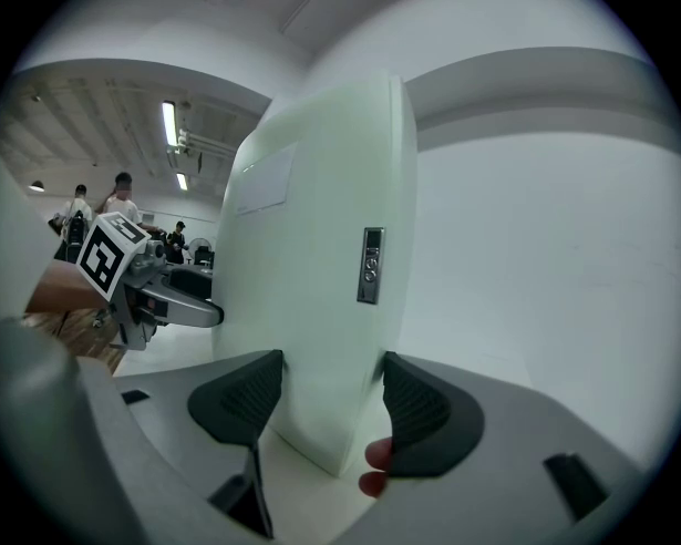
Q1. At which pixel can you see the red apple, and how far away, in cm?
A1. No red apple in view.

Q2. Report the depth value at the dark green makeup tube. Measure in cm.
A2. Not in the image.

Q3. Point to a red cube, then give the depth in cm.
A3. Red cube not found.

